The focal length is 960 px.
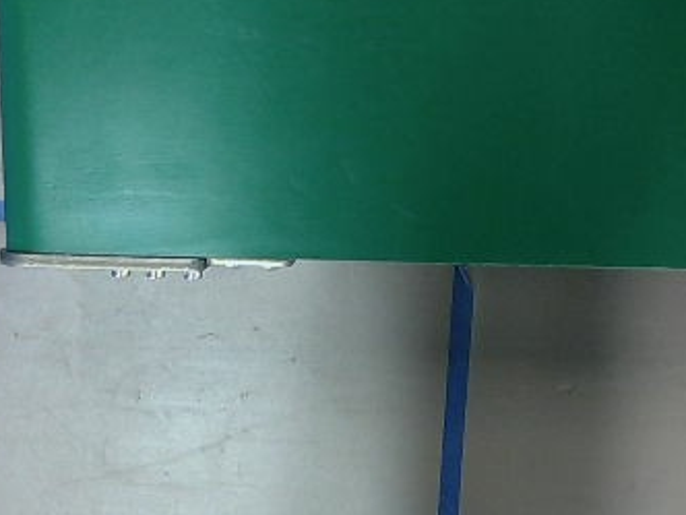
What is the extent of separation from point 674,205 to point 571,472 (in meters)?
0.152

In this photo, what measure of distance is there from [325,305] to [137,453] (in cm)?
11.6

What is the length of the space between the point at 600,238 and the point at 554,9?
89 millimetres

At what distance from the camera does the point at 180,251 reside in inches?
14.71

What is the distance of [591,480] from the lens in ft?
1.492

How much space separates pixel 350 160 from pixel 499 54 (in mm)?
69

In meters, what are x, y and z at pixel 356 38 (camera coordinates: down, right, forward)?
(-0.082, 0.005, 0.363)

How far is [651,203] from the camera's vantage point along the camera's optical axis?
36.7 cm

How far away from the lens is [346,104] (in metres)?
0.366

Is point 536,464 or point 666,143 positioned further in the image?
point 536,464

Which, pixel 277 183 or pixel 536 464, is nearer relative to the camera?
pixel 277 183

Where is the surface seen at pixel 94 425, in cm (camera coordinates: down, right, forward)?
(8.0, -11.8, 45.7)

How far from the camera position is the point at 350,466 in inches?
17.99

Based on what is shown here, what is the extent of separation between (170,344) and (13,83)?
141 millimetres

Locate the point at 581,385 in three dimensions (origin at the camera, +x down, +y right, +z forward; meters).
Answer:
(0.061, 0.113, 0.448)

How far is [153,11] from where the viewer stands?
0.364 m

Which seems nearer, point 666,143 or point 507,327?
point 666,143

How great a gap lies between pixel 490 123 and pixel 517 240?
0.046 meters

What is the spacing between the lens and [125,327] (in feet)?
1.478

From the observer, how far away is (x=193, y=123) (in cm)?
36.9

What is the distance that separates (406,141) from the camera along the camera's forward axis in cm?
36.7
